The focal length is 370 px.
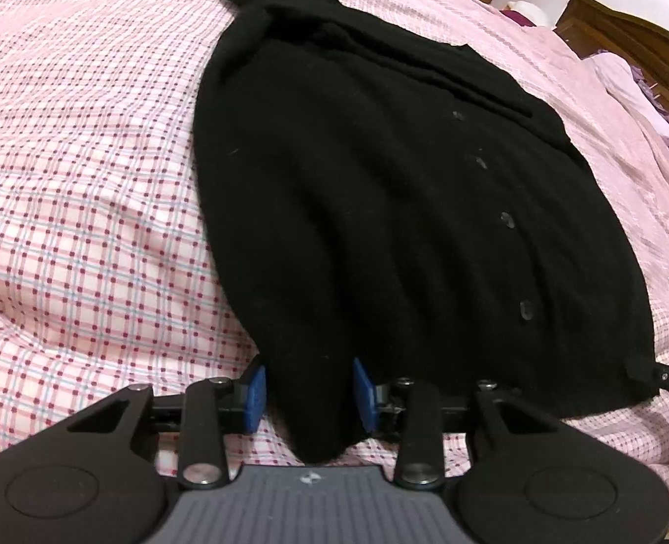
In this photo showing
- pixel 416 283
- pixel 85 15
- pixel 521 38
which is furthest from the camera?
pixel 521 38

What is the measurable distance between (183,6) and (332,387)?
1.044ft

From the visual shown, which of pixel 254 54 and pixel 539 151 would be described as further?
pixel 539 151

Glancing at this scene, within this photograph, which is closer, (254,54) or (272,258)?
(272,258)

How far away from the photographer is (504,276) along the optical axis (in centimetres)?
17.9

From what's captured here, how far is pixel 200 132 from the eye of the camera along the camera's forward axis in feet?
0.51

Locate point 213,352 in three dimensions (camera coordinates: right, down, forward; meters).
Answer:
(-0.046, 0.030, 0.132)

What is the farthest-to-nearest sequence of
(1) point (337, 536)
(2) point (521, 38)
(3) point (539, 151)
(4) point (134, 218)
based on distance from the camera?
(2) point (521, 38) > (3) point (539, 151) > (4) point (134, 218) > (1) point (337, 536)

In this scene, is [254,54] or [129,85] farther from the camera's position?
[254,54]

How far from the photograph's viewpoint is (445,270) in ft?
0.53

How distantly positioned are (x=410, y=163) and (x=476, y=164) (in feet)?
0.23

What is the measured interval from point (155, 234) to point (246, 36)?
17.1cm

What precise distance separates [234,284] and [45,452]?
9.0cm

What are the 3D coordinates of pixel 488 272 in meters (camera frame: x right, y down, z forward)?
(0.077, 0.000, 0.173)

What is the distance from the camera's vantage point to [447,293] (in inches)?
6.20

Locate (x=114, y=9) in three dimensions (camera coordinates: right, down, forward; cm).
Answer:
(-17.7, -22.1, 20.5)

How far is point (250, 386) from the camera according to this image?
0.332 ft

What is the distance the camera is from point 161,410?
0.09m

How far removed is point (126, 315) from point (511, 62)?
739mm

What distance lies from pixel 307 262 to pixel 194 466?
91 millimetres

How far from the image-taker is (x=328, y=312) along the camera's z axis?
0.14 metres

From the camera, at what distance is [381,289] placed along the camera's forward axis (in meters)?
0.14

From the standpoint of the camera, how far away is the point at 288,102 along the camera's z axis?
186 mm
